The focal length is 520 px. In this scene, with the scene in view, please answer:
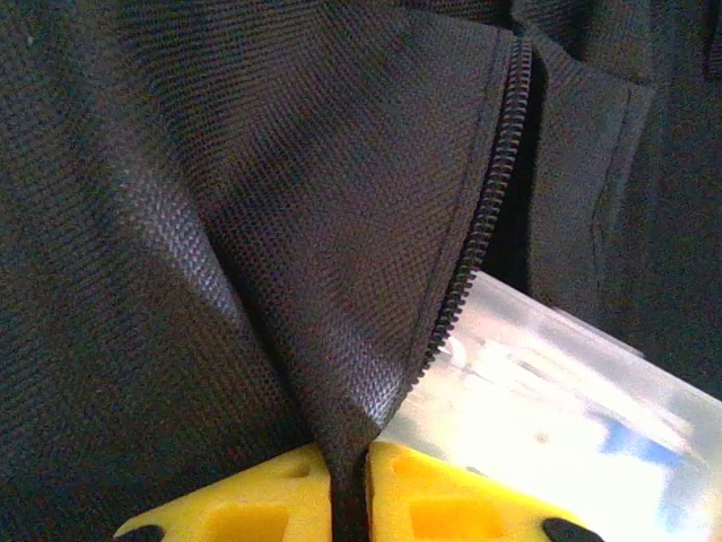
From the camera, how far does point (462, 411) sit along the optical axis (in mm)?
103

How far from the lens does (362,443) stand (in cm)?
8.1

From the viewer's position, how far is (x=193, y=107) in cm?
7.7

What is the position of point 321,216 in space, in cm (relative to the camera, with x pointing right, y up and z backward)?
(-0.6, 0.9, -8.3)

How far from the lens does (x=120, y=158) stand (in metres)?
0.066

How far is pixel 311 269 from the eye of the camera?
81 millimetres

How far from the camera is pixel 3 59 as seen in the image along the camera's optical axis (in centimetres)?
6.0

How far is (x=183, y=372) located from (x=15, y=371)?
0.022 m

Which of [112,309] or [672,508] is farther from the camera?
[672,508]

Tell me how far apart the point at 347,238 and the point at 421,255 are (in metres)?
0.013

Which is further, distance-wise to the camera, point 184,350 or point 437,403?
point 437,403

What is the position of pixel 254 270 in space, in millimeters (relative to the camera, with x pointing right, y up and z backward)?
(-16, 0, -79)

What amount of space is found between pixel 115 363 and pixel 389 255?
4.5 centimetres

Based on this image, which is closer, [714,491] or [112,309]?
[112,309]

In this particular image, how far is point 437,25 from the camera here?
97mm

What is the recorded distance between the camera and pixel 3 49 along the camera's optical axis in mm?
60

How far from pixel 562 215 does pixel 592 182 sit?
15mm

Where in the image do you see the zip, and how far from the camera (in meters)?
(481, 212), 0.092 meters
